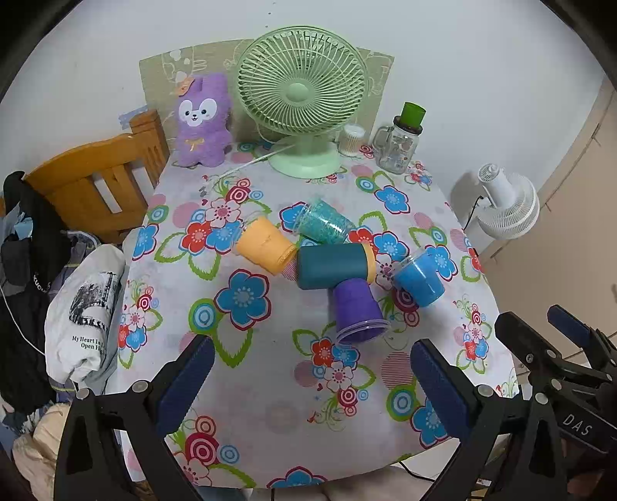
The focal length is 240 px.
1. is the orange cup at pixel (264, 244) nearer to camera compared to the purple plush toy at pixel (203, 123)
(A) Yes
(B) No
A
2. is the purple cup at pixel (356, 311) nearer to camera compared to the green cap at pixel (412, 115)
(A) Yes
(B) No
A
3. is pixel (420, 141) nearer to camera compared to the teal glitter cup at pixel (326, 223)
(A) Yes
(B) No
B
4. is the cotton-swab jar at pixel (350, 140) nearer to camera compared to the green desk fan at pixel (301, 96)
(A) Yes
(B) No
B
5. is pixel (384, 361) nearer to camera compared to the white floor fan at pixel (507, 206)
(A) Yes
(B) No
A
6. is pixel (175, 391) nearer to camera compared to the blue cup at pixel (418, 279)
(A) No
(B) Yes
B
